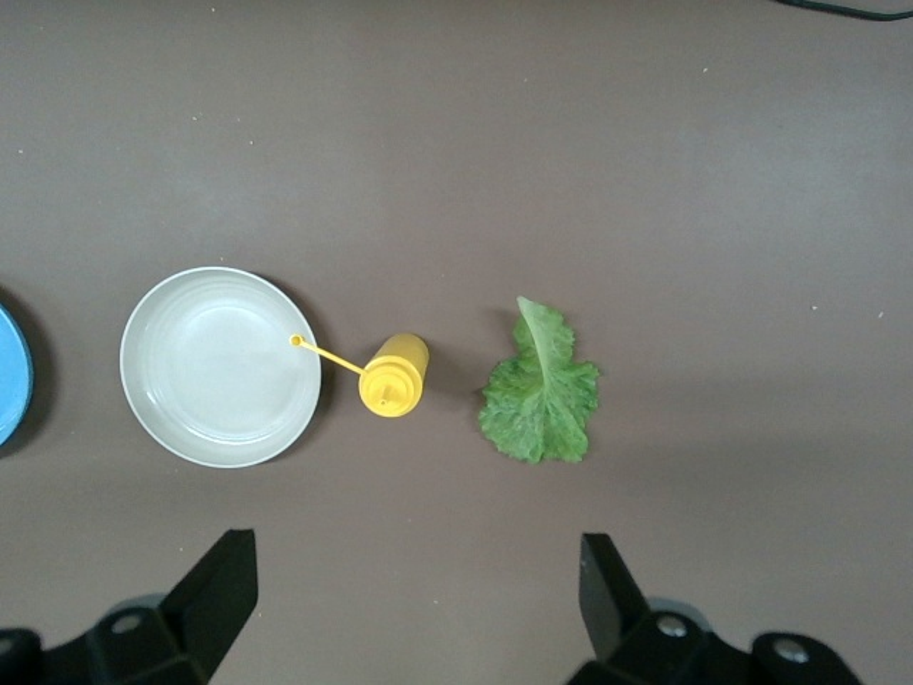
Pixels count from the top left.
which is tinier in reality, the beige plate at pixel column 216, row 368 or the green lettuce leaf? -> the green lettuce leaf
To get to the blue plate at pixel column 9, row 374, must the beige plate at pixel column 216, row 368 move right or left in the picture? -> left
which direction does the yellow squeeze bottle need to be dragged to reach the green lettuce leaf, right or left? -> right
